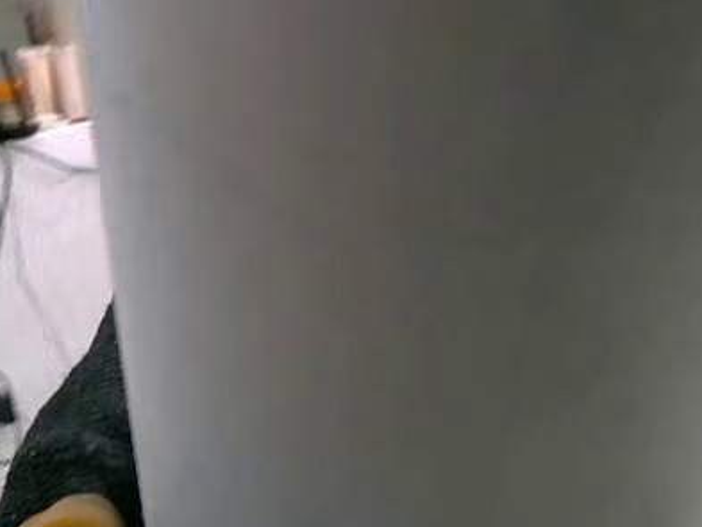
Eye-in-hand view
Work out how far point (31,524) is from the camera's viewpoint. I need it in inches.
Roughly 2.4 inches from the viewpoint.
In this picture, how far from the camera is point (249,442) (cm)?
It's roughly 5.7 centimetres from the lens.
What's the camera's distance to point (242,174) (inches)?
Roughly 1.9 inches from the viewpoint.
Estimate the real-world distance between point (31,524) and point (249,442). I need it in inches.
roughly 0.9 inches
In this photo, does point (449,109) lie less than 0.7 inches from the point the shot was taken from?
No
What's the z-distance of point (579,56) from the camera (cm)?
That's 4.3 centimetres.
